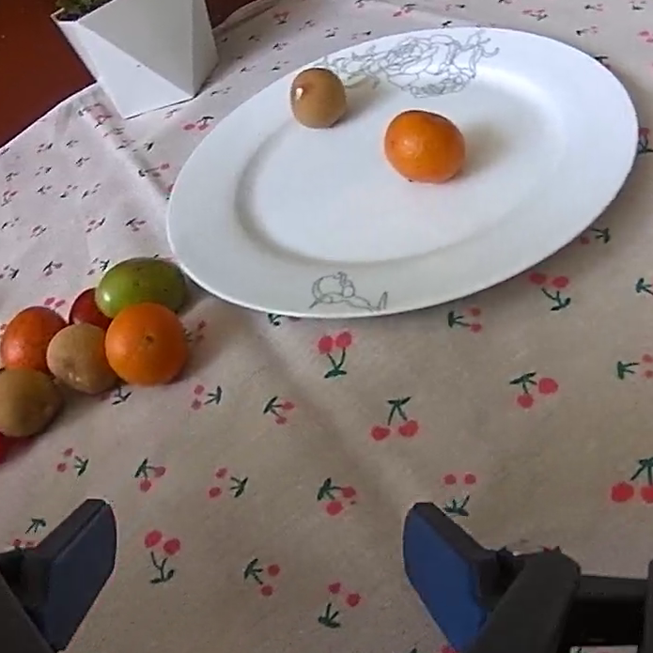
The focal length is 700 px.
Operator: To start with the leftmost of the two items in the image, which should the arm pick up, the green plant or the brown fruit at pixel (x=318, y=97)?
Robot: the green plant
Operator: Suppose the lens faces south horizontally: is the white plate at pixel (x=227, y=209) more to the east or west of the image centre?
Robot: east
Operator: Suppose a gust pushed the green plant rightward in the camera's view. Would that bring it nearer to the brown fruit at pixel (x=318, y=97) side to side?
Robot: yes
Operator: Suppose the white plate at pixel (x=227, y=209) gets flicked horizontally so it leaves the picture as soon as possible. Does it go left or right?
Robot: left
